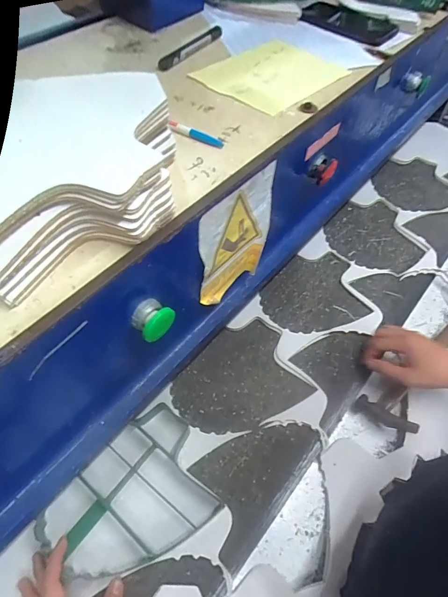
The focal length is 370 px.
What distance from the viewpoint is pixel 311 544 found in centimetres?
49.4

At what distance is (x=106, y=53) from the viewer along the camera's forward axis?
53.5 centimetres

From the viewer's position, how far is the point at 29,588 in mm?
427

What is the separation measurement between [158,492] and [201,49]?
63.5cm

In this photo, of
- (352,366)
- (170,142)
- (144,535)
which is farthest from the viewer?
(352,366)

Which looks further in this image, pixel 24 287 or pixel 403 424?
pixel 403 424

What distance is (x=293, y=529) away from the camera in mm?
504

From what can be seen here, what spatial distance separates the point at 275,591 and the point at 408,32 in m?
0.842

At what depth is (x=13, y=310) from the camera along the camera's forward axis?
285 mm

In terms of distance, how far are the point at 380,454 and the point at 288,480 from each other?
0.511ft

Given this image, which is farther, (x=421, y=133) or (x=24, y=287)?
(x=421, y=133)

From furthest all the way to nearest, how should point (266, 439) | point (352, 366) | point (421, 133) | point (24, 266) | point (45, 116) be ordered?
point (421, 133), point (352, 366), point (266, 439), point (45, 116), point (24, 266)

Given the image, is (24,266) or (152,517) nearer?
(24,266)

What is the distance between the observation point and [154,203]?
0.307 meters

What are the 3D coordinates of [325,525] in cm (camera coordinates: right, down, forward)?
(13.9, 31.3, 50.3)

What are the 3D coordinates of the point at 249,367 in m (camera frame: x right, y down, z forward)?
(0.042, 0.114, 0.607)

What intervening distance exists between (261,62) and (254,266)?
0.303 m

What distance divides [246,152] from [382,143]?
44.9cm

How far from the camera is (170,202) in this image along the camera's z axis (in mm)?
322

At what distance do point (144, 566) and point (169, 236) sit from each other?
1.321 feet

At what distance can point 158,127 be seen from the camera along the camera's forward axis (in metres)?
0.342

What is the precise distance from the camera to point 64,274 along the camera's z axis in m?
0.309

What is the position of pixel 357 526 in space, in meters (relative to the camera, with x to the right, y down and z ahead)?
(0.176, 0.300, 0.482)
